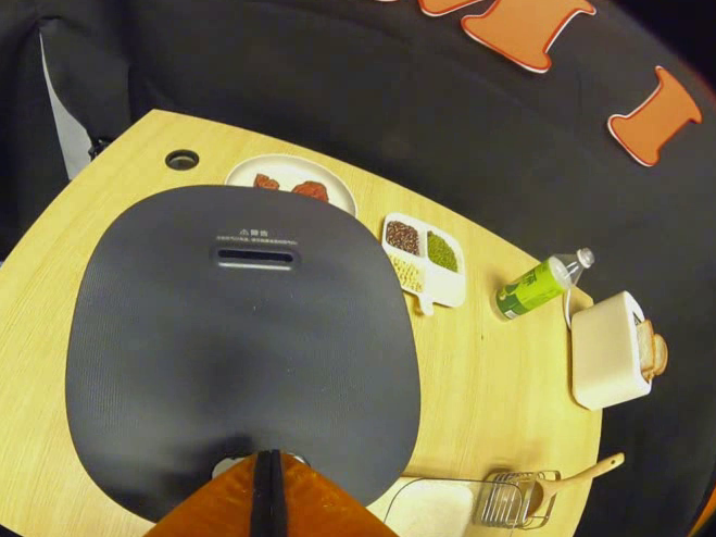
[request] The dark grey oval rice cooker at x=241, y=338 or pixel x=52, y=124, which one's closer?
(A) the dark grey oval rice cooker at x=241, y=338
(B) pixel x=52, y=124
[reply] A
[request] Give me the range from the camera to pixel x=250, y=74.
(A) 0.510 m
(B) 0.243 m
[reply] A
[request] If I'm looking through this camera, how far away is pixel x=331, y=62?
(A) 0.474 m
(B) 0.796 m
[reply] A
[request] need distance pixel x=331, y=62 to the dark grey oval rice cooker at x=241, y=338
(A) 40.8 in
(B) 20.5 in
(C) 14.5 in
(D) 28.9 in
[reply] B
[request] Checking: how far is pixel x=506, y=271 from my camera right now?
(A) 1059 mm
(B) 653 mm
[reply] B
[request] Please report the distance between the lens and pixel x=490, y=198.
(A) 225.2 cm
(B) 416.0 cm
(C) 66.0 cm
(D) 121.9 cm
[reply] C
